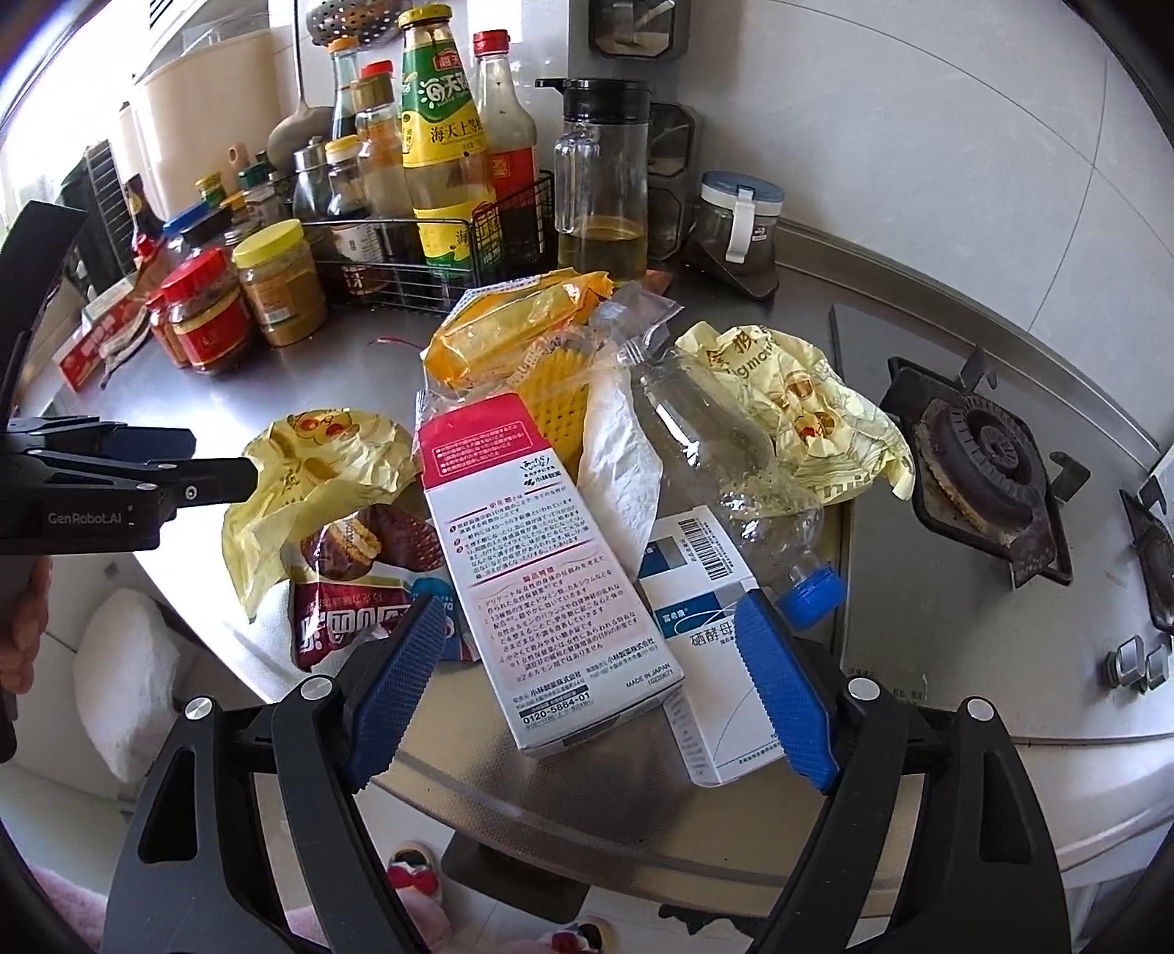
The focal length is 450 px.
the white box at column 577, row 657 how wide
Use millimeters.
56 mm
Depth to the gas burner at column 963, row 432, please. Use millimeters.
246 mm
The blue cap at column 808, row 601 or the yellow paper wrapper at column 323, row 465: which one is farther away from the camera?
the yellow paper wrapper
